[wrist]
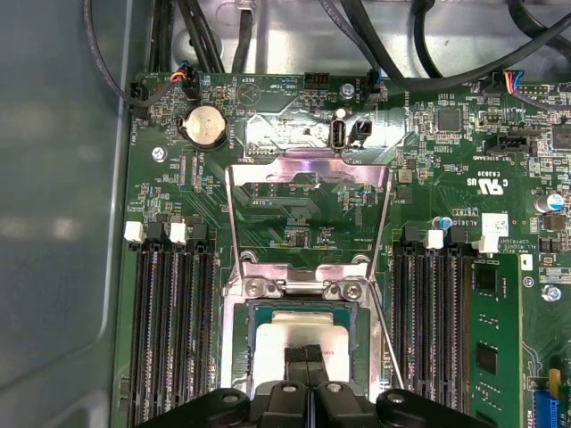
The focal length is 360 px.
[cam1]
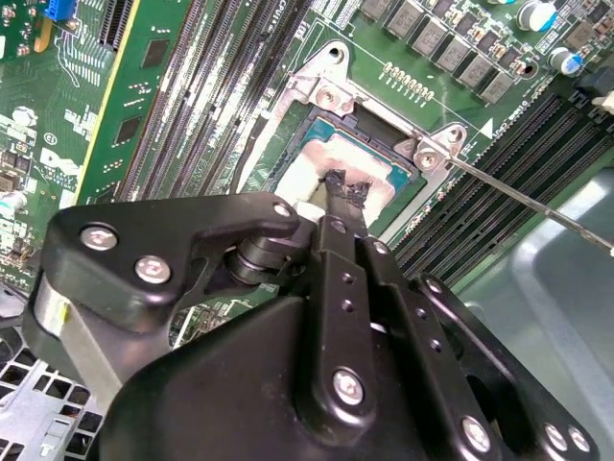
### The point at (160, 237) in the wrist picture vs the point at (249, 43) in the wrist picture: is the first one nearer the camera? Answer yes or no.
yes

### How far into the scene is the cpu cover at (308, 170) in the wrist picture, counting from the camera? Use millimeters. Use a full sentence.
The estimated depth of the cpu cover at (308, 170) in the wrist picture from the camera is 171 mm.

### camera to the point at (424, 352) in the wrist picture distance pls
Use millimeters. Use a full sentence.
The depth of the point at (424, 352) in the wrist picture is 166 mm.

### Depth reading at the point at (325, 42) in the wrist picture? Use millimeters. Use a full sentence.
In camera coordinates, the point at (325, 42) in the wrist picture has a depth of 198 mm.

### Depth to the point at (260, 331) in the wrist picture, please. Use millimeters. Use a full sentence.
Measured from the camera, the point at (260, 331) in the wrist picture is 162 mm away.

